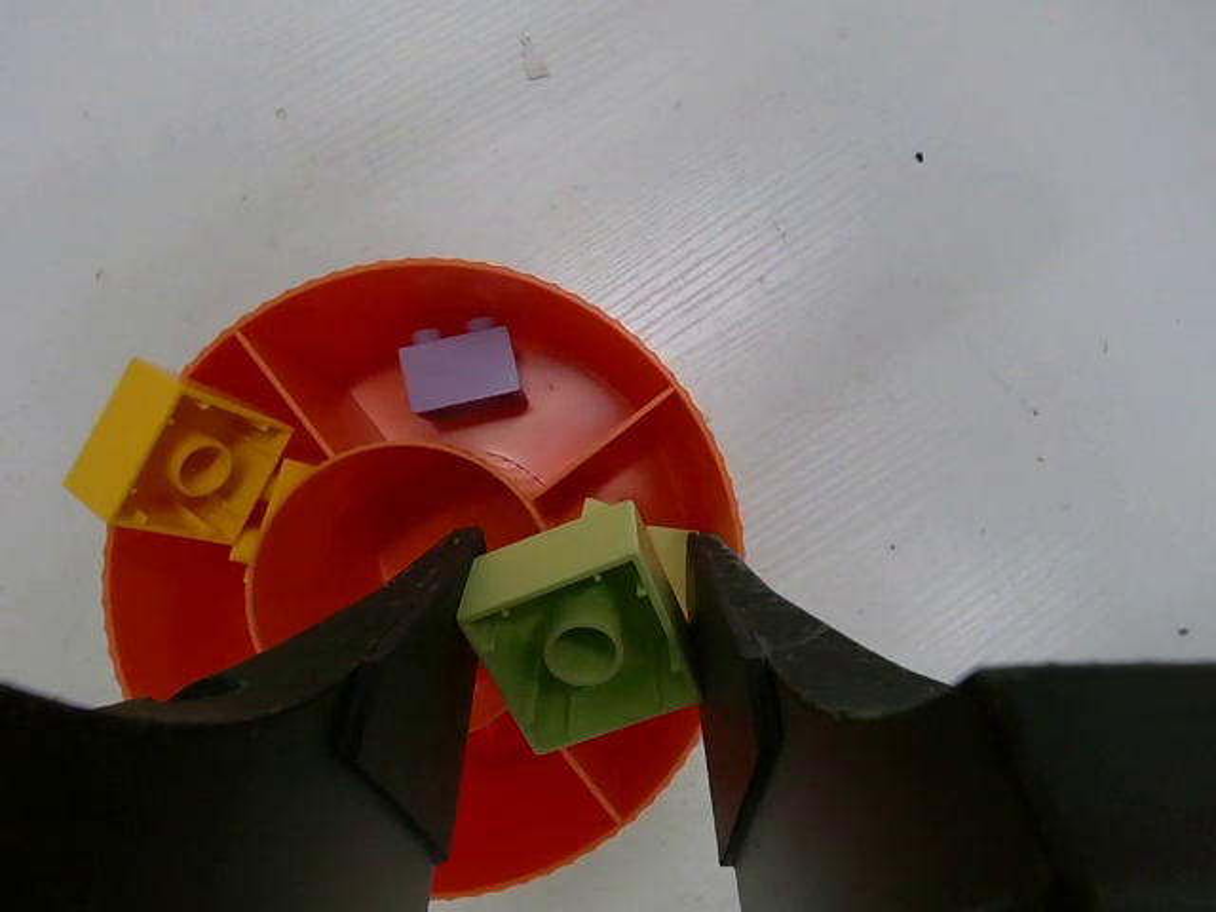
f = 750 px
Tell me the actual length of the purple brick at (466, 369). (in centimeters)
Maybe 3.1 centimeters.

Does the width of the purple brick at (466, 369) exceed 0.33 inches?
Yep.

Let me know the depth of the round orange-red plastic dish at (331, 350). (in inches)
Somewhere near 7.9 inches.

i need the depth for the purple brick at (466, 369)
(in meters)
Its depth is about 0.208 meters.

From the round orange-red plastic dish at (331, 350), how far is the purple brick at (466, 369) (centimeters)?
Approximately 3.6 centimeters.

